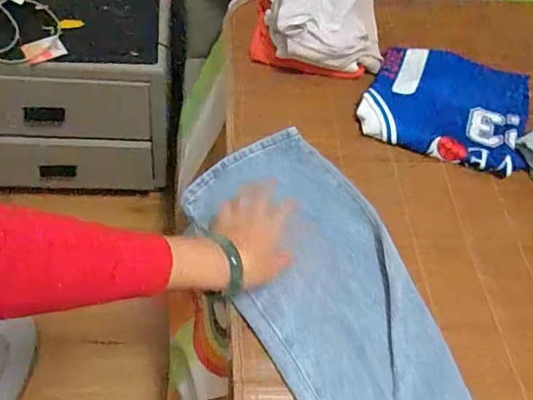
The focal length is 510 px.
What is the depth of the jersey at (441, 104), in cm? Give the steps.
Edge pixels: (355, 113), (526, 163)
True size ≈ 25.9 cm
Size in pixels = √((526 − 355)² + (163 − 113)²) = 178 px
Distance from the camera = focal length × true size ÷ size in pixels = 510 × 25.9 ÷ 178 = 74.2 cm
